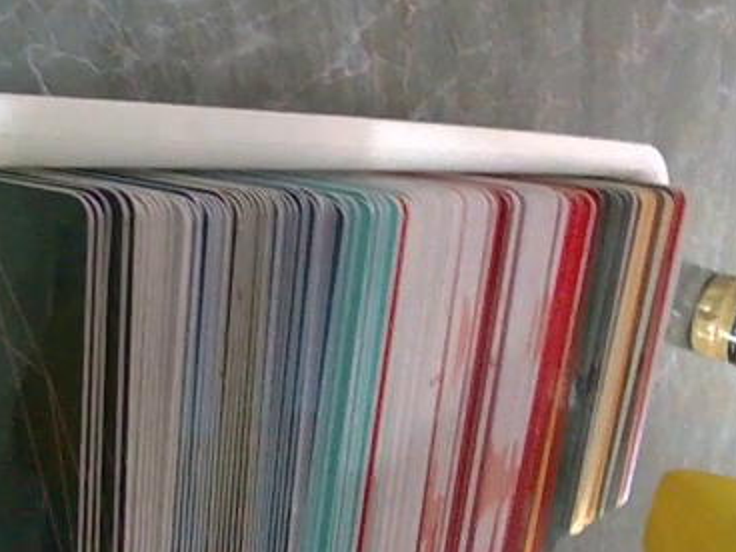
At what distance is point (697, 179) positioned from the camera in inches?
12.64

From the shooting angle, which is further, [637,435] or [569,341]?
[637,435]

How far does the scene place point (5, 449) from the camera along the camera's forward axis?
9.4cm

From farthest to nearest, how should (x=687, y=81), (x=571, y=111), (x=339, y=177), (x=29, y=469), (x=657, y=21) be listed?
1. (x=687, y=81)
2. (x=657, y=21)
3. (x=571, y=111)
4. (x=339, y=177)
5. (x=29, y=469)

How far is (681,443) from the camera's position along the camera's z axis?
0.389 m

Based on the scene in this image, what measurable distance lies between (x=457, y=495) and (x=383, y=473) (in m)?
0.025

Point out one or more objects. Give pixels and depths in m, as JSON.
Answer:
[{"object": "white slotted tray", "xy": [129, 121], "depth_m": 0.096}, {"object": "credit cards", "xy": [329, 421], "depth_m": 0.124}]

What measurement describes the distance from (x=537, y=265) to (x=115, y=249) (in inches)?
3.55

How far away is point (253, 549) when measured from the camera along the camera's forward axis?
4.71 inches

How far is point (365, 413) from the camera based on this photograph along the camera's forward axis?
129 mm

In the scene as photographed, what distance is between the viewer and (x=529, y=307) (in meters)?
0.157

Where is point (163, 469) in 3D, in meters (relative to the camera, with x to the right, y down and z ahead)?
(-0.027, 0.025, 0.103)

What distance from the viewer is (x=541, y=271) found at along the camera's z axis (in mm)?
156

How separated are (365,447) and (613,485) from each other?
0.335 feet

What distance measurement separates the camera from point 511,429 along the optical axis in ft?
0.538

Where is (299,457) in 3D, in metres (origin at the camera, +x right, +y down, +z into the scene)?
(-0.011, 0.027, 0.121)

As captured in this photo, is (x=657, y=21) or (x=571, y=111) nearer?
(x=571, y=111)
